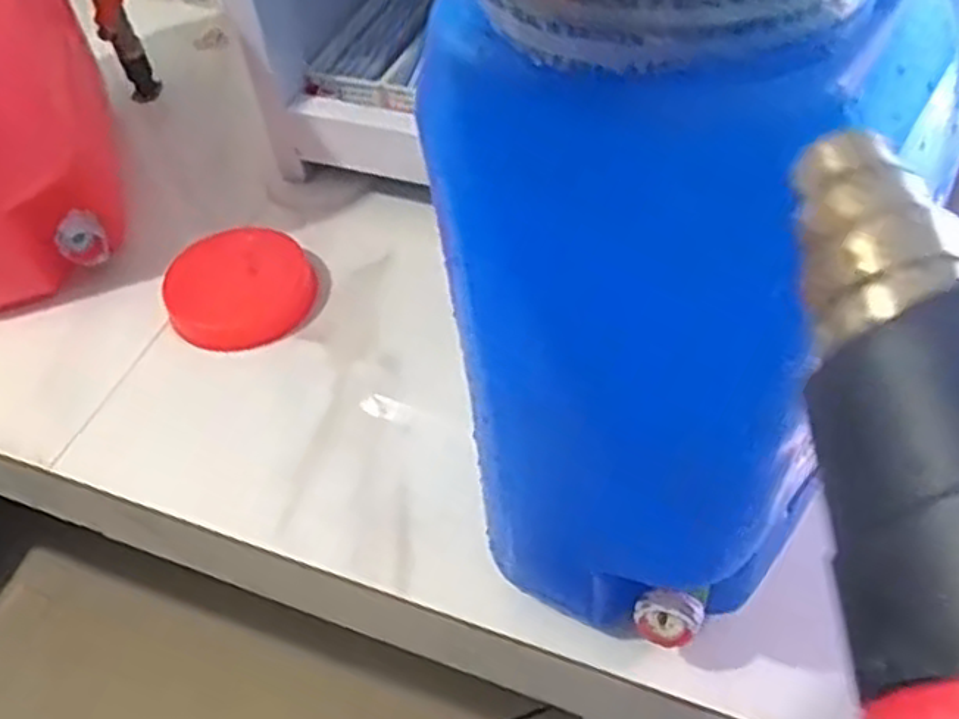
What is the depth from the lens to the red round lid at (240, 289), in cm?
75.4
